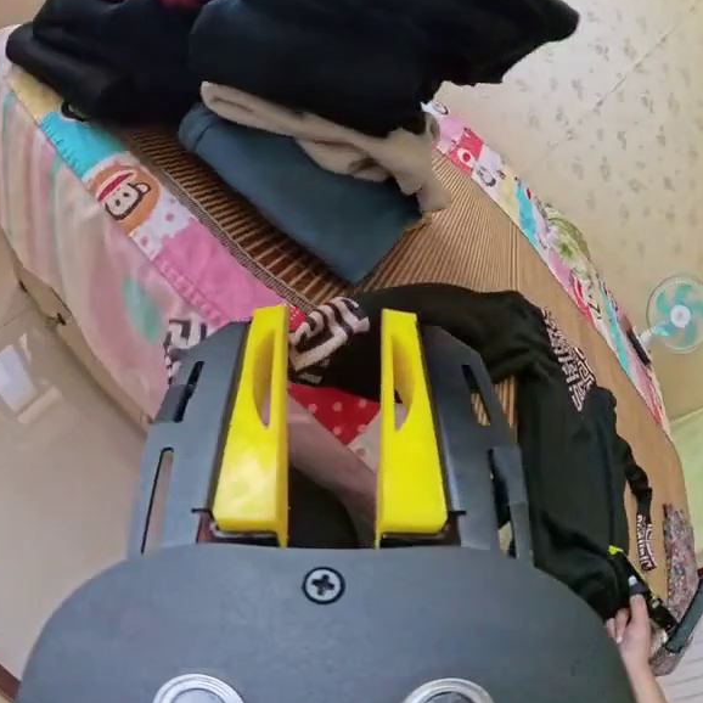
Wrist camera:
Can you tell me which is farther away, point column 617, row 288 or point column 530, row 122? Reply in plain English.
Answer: Point column 617, row 288 lies farther out.
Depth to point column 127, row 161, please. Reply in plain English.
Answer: The camera is 27.1cm from point column 127, row 161.
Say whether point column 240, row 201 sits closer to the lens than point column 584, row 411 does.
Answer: yes
